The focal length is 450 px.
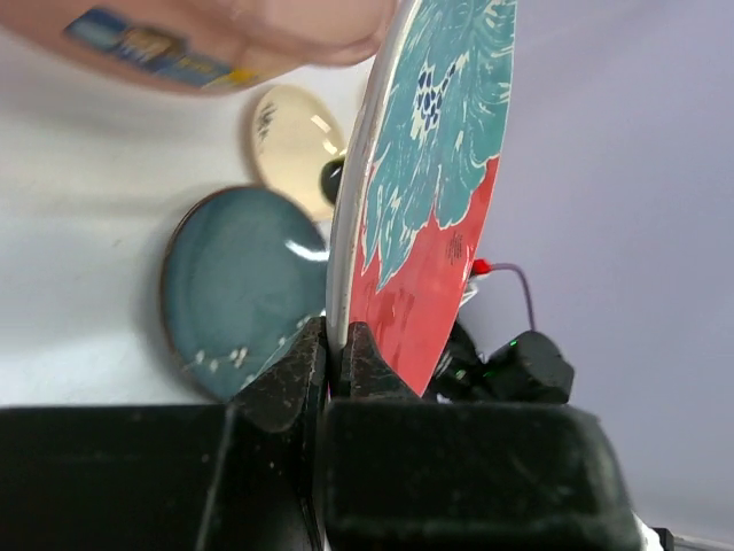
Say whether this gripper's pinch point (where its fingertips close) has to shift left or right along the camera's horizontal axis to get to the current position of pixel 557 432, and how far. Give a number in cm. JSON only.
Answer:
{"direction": "right", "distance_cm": 2.0}

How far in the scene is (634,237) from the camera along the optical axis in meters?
0.66

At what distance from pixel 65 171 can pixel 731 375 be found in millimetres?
808

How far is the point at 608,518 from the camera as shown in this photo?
0.03 meters

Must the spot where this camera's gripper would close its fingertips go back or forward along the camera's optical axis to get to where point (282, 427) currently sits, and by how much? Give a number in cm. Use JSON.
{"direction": "back", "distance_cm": 8.8}

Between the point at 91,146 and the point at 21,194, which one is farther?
the point at 91,146

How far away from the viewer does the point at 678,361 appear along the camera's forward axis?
2.130ft

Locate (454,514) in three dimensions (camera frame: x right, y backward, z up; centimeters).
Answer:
(0.6, -3.0, -1.6)

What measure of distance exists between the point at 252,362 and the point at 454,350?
7.94 inches

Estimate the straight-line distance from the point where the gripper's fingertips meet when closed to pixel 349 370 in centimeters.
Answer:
5.0

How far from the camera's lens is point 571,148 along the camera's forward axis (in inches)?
27.41

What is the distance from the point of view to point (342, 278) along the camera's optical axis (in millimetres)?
115

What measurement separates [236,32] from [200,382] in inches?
10.18

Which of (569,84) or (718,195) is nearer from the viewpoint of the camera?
(718,195)

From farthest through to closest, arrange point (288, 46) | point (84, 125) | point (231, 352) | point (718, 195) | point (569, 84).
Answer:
point (569, 84) → point (718, 195) → point (231, 352) → point (84, 125) → point (288, 46)

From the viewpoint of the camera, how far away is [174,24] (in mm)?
268

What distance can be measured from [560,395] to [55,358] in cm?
40.5

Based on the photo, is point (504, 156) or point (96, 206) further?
point (504, 156)

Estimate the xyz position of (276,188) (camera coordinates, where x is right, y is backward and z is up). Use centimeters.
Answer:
(-8.6, -47.9, 9.7)

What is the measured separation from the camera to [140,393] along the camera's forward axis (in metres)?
0.34

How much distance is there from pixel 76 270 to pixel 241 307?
14.2 cm

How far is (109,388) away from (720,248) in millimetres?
739

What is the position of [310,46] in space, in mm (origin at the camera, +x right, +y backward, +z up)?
(-32, -297, 155)

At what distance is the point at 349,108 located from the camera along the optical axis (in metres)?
0.60

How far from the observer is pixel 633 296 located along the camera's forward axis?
0.67 m

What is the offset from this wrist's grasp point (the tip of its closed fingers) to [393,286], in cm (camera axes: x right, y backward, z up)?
(2.0, -4.2, 1.4)

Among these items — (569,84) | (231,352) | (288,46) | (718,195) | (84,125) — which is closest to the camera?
(288,46)
